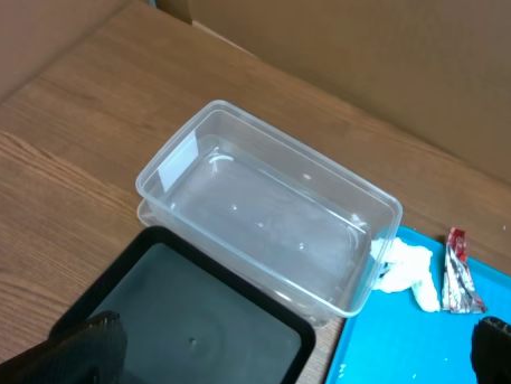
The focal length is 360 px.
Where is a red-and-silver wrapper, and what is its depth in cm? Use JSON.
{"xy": [462, 301], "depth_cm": 55.5}
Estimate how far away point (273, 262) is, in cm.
53.2
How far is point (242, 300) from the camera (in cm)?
49.5
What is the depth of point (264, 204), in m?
0.570
